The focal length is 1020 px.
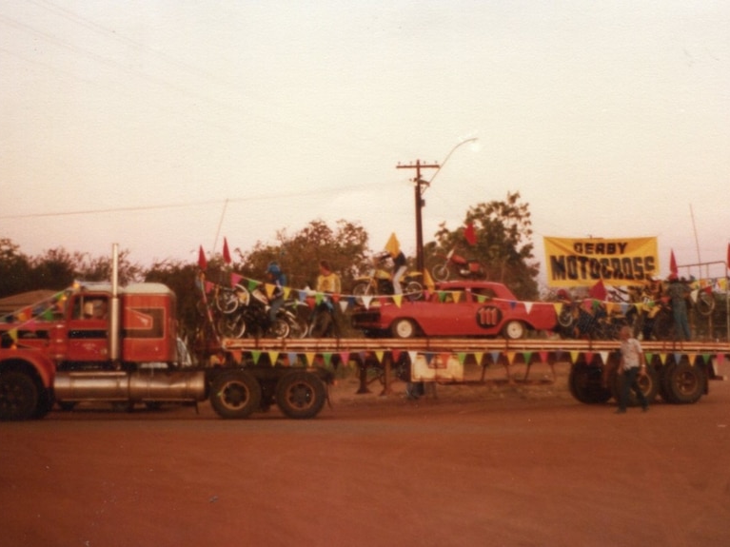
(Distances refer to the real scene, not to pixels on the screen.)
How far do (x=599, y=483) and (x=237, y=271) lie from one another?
23614 millimetres

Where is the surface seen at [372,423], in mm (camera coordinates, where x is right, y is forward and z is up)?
(151, 20207, -2980)

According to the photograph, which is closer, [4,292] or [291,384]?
[291,384]

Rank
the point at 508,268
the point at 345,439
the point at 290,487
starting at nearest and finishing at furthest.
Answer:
the point at 290,487, the point at 345,439, the point at 508,268

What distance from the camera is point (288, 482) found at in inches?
455

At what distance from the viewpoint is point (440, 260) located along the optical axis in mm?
41170

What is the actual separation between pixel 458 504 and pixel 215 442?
6470 mm

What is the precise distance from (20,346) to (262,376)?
4.96 metres

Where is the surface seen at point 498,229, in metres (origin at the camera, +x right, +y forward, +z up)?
(5.62, 43.11, 1.85)

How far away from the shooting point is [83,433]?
17.4m

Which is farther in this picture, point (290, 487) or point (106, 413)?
point (106, 413)

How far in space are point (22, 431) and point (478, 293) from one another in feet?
36.6

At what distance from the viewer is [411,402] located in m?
28.4

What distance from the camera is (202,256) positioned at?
2185cm

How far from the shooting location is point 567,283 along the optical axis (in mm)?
25305

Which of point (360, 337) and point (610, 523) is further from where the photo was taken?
point (360, 337)

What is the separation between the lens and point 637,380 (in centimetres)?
2274

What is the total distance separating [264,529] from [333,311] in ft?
46.2

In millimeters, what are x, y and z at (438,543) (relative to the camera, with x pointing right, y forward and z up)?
(609, 8478, -2245)

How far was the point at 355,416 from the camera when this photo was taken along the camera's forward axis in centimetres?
2317

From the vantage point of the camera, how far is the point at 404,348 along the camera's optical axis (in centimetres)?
2278

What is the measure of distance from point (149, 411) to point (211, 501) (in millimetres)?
14509

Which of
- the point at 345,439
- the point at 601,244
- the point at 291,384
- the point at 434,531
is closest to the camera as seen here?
the point at 434,531
